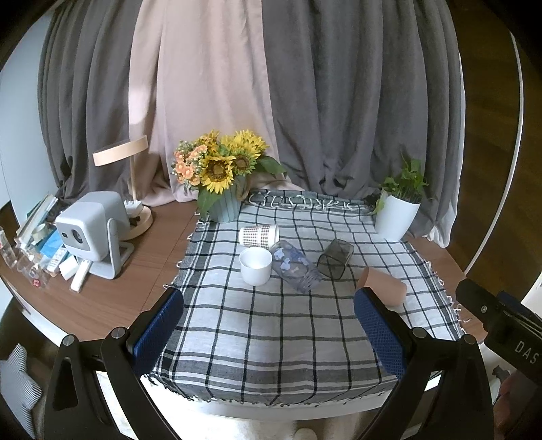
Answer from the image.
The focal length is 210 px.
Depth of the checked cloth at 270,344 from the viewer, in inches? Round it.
That's 13in.
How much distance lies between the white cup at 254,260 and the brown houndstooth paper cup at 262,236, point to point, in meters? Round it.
~0.09m
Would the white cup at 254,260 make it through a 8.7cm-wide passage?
yep
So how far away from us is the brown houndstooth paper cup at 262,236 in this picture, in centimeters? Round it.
The camera is 51cm from the brown houndstooth paper cup at 262,236.
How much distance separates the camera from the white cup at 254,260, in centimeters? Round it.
Looks like 43cm.
